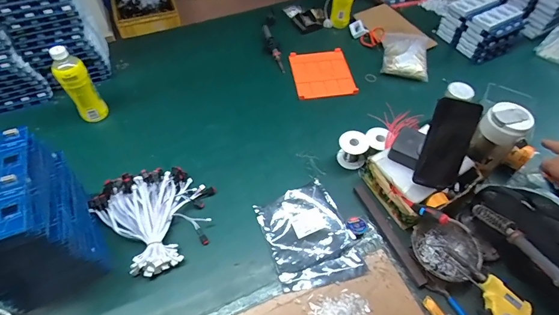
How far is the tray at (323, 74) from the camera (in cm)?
100.7
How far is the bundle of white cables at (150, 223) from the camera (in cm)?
72.5
